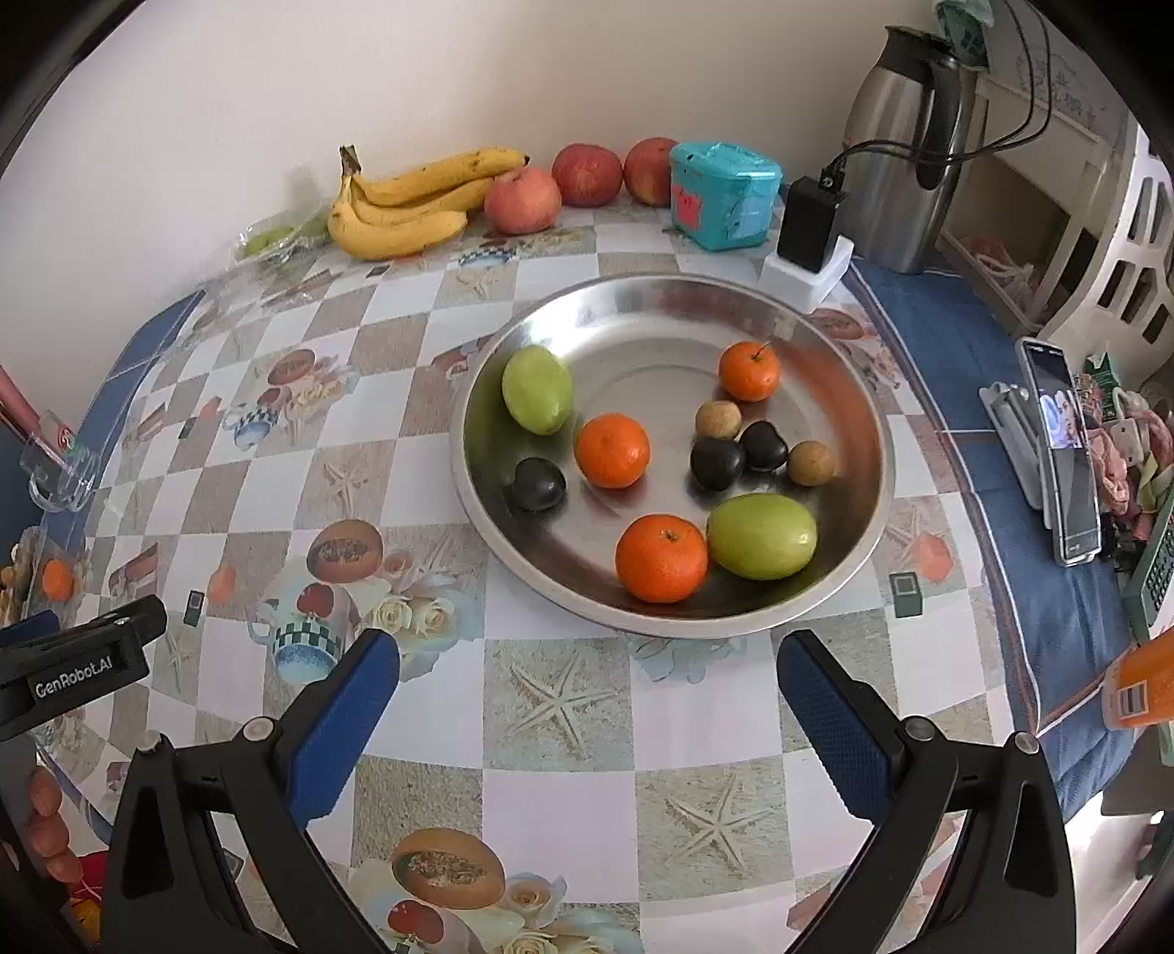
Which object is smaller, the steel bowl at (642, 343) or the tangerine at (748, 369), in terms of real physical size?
tangerine
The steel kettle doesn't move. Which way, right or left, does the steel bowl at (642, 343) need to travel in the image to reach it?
right
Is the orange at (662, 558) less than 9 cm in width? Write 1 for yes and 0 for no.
1
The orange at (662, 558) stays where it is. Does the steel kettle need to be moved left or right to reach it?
left
